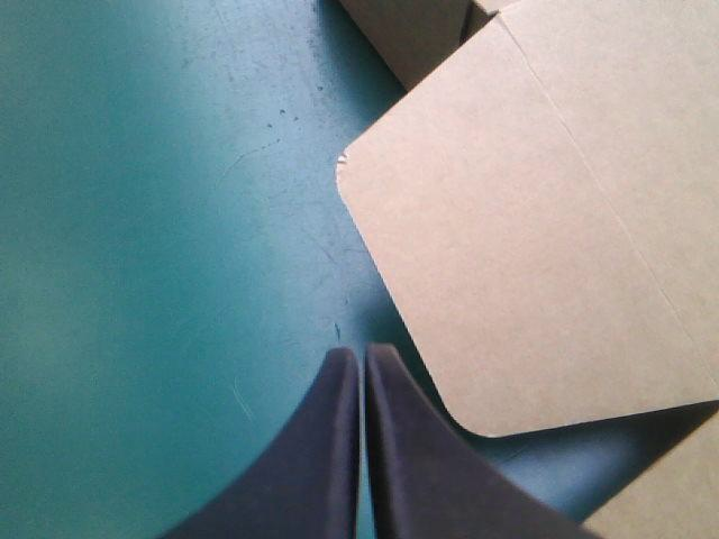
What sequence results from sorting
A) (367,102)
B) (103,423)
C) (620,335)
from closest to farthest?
(620,335)
(103,423)
(367,102)

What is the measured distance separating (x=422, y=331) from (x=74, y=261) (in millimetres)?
202

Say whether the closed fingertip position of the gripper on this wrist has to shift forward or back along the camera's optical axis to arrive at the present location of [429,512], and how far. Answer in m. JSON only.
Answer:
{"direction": "back", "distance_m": 0.058}

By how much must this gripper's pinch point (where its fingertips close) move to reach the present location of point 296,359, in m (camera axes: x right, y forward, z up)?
(-0.030, 0.149, -0.026)

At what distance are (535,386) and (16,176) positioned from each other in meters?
0.30

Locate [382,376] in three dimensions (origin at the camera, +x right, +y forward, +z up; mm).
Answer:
(5, 100, -24)

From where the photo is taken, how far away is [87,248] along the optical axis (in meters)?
0.30

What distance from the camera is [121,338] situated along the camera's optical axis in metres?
0.28

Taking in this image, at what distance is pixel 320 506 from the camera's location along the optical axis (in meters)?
0.06

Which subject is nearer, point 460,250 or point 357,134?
point 460,250

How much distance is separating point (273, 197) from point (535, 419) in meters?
0.19

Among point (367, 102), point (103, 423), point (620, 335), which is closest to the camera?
point (620, 335)

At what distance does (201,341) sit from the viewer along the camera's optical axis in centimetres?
27.4

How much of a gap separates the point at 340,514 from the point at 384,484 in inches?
0.40

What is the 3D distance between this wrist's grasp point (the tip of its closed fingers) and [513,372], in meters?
0.08

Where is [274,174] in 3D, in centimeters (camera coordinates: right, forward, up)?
(-4.7, 32.4, 3.9)

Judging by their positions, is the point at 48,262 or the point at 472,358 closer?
the point at 472,358

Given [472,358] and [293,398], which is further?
[293,398]

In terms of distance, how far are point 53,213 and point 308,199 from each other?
0.464 feet

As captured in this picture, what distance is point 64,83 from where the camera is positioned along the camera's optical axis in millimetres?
361

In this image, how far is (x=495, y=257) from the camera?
182 mm

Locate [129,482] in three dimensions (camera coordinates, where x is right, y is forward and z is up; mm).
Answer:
(-97, 242, -104)

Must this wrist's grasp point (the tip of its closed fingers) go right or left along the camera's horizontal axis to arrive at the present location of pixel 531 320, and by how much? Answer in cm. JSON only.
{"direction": "right", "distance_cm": 5.5}

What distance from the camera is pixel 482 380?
18.4 centimetres

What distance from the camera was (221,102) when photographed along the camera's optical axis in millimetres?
352

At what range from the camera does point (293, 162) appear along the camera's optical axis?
329 millimetres

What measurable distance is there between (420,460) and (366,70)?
12.74 inches
